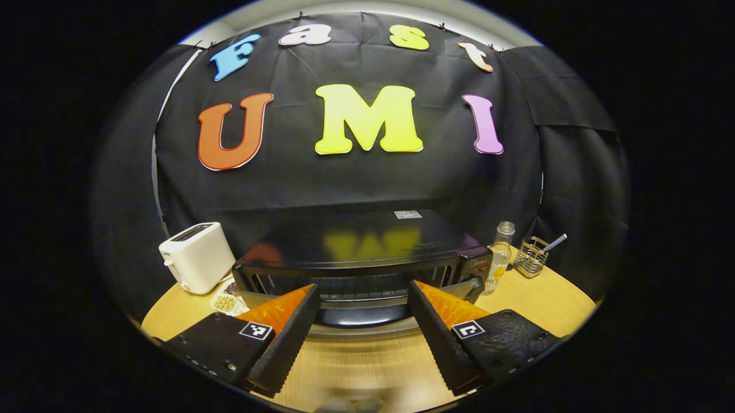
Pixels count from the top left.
Estimate the real-world distance between the spot at pixel 222,177 and the black electric oven at pixel 367,246. Measure in cm. Roughly is fine. Digits only.
54
Estimate the real-world distance between the spot at pixel 427,300 and the spot at pixel 298,208. Measure in cm. Roughly is fine. Digits only.
48
Estimate the real-world distance between the spot at pixel 354,113 and the spot at pixel 483,172. Measure in cm. Roughly is fine. Digits only.
51
Estimate the real-world distance between the spot at pixel 225,236 and the spot at pixel 497,148. Measure in cm. Roughly is fine. Digits only.
106
What's the depth of the spot at pixel 298,208 in this frame, in cm? Roughly is fine. Digits only.
51
Where along the depth axis is the black electric oven at pixel 367,246, counting from the camera, in cm? Roughly is fine. Digits only.
22
